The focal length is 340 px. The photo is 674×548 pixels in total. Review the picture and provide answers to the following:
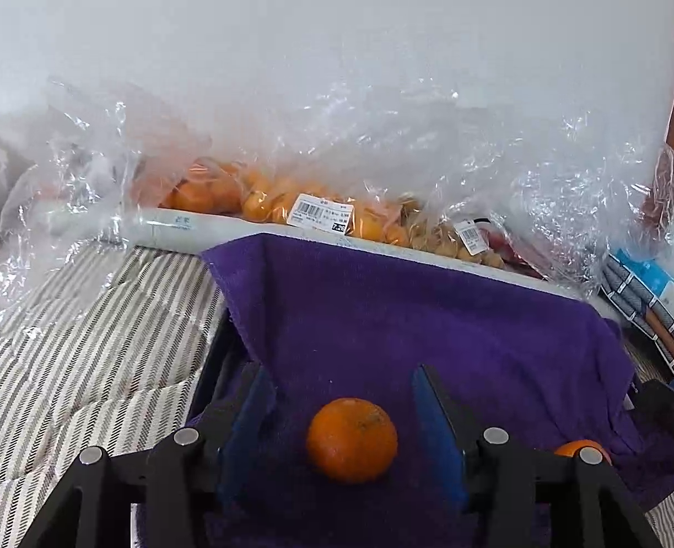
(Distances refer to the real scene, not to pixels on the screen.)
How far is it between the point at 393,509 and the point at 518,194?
1.117 ft

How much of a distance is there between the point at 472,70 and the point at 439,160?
0.126 meters

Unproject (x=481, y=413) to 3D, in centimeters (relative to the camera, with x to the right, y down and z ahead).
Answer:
(9.0, 8.6, 18.3)

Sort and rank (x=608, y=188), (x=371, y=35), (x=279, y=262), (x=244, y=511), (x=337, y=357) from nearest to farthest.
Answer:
1. (x=244, y=511)
2. (x=337, y=357)
3. (x=279, y=262)
4. (x=608, y=188)
5. (x=371, y=35)

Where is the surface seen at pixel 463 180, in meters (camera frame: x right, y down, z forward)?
(0.137, -0.102, 0.340)

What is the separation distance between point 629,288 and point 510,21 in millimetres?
351

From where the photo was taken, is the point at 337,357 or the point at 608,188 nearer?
the point at 337,357

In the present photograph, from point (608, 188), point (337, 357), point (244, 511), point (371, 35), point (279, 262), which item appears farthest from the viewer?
point (371, 35)

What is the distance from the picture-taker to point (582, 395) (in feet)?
0.665

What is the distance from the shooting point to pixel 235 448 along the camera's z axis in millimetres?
72

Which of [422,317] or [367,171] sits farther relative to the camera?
[367,171]

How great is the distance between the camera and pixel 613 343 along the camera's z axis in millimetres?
230

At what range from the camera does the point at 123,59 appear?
28.3 cm

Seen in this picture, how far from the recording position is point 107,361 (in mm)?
161

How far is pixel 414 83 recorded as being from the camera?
33.1cm

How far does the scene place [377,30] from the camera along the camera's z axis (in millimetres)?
304

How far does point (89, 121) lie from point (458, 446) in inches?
9.84

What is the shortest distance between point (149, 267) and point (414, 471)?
9.27 inches

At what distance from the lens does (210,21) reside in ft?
0.916

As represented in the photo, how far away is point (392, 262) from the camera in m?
0.252

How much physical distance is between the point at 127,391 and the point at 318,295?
14.1 cm

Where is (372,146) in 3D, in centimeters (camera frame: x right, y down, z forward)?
(3.8, -13.5, 34.0)

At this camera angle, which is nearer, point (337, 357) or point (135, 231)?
point (337, 357)
